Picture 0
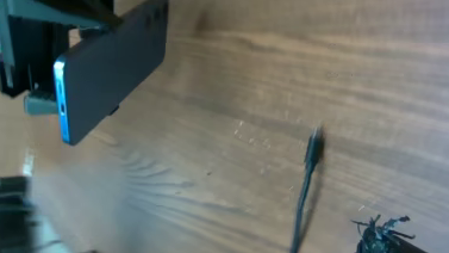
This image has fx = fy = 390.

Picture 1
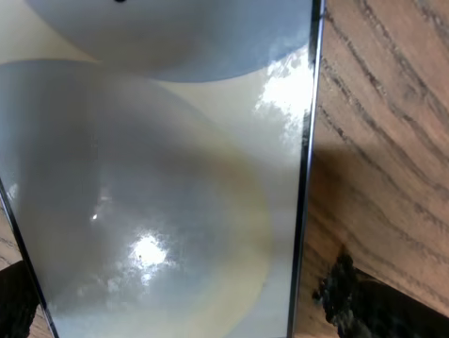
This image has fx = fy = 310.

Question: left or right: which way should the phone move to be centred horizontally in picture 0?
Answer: right

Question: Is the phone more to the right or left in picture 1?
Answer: left

